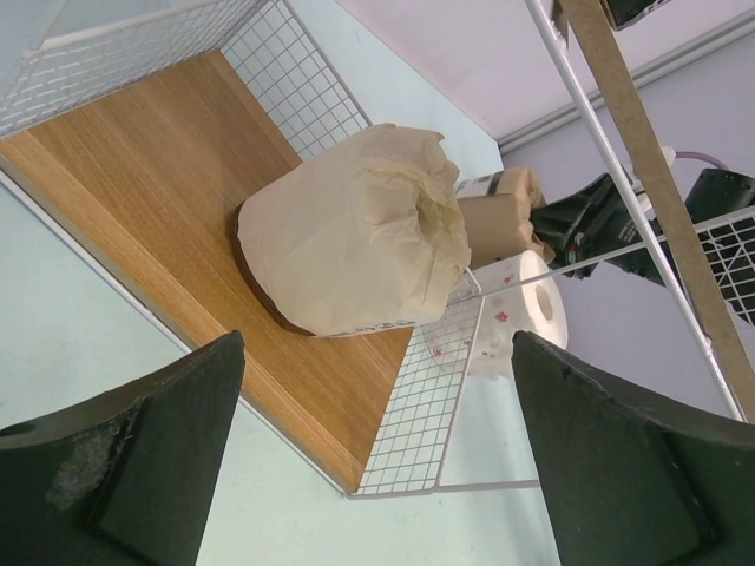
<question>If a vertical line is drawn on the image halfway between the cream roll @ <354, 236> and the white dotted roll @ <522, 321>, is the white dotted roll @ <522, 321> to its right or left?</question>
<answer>Right.</answer>
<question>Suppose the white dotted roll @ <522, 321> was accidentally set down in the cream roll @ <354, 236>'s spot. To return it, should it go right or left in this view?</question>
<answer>Right.</answer>
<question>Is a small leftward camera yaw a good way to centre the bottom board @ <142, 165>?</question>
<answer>Yes.</answer>
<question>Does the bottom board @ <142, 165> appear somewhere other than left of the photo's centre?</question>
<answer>No.</answer>
